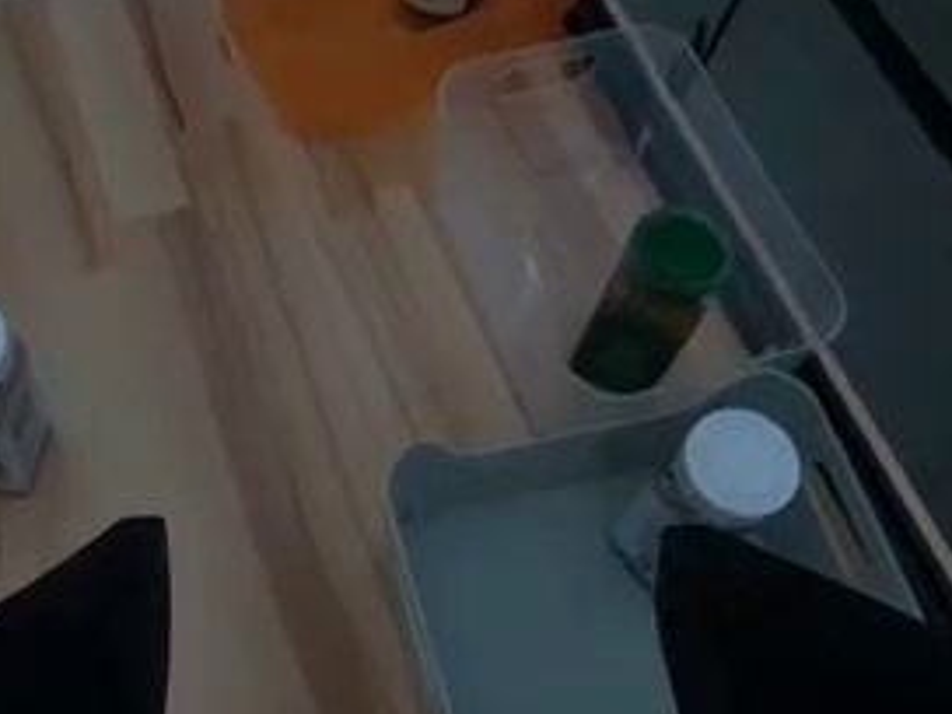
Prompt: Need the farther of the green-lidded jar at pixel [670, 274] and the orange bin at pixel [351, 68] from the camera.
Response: orange bin

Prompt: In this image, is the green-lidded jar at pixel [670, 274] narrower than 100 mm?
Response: Yes.

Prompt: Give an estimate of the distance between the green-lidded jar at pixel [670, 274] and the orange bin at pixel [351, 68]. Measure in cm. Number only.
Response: 25.5

